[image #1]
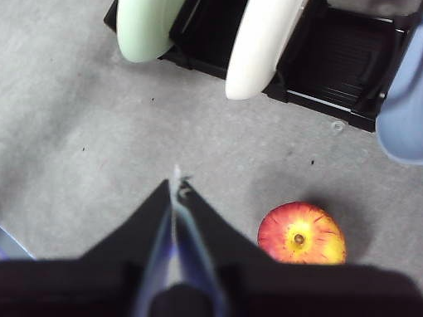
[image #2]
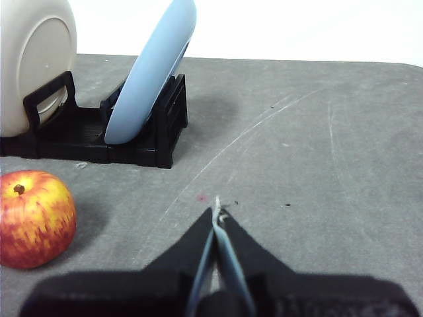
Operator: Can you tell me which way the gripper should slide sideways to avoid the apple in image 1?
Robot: Left
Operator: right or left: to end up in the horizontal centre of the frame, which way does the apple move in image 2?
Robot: Right
